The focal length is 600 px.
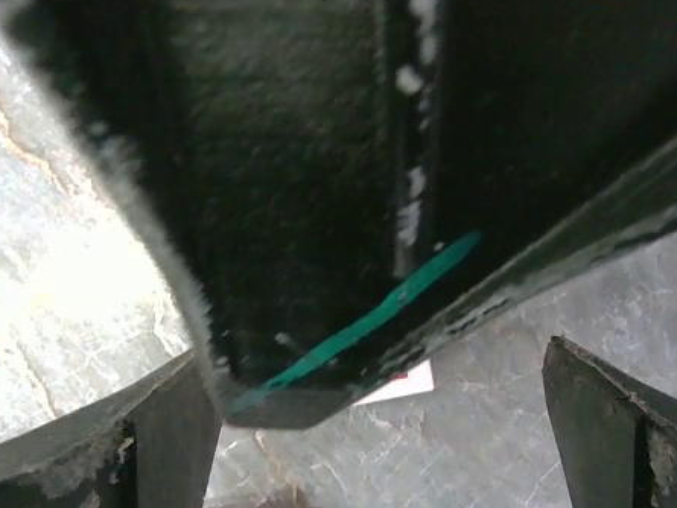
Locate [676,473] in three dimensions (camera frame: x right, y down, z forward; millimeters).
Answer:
(48, 31, 78)

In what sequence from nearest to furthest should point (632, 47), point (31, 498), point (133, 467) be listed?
point (632, 47) → point (31, 498) → point (133, 467)

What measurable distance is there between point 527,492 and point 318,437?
0.07 metres

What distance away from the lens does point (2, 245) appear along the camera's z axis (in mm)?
153

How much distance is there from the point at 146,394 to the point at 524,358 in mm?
98

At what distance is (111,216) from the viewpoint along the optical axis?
150 millimetres

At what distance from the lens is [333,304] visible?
6.2 cm

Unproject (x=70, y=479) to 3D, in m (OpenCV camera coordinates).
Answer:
(-0.035, 0.030, 0.080)

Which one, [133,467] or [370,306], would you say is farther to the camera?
[133,467]

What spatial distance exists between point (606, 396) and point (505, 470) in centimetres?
7.5

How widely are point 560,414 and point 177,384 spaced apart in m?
0.08

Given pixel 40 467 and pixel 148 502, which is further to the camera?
pixel 148 502

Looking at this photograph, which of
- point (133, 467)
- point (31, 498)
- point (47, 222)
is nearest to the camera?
point (31, 498)

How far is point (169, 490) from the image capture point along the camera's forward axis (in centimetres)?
11.3

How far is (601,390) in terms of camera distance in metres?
0.11

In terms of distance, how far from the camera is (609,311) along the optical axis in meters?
0.15

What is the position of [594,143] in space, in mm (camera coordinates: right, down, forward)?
(21, -9, 47)

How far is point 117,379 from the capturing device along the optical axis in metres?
0.16

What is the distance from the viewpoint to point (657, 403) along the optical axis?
0.312 ft

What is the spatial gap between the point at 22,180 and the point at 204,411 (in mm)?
70

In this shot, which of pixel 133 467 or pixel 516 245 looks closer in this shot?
pixel 516 245

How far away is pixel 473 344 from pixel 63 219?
0.355 feet

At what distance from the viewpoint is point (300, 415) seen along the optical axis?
0.249 feet
